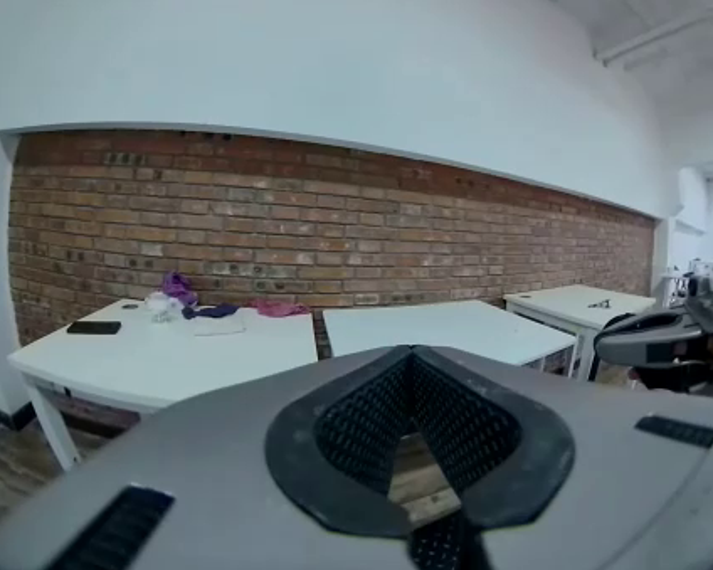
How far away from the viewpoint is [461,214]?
114.8cm

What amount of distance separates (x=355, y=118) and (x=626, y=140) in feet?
7.944

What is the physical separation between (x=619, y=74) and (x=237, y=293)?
3.521 meters

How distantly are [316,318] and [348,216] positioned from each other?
1.478 feet

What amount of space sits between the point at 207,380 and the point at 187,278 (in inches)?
23.46

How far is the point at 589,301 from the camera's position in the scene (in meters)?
1.040

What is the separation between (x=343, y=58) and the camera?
0.751m

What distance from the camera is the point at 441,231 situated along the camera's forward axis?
1.143 m

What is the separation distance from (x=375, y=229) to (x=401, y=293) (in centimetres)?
31.4

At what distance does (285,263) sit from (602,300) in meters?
1.634

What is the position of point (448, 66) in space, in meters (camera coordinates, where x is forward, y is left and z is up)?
(0.828, -0.387, 0.980)

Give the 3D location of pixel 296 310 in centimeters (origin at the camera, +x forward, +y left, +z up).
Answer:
(99.5, 22.6, -9.8)

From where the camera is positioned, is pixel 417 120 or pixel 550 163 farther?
pixel 550 163

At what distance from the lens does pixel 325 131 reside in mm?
818

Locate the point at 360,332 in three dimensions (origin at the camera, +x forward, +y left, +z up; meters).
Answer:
(0.884, -0.012, -0.160)

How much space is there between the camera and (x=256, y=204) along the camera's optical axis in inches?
37.81

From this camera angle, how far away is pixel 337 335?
0.858 m

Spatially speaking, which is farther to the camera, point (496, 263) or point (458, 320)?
point (496, 263)

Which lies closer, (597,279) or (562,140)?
(562,140)

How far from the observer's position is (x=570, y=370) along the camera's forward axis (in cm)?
147.2

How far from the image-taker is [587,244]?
1430 millimetres
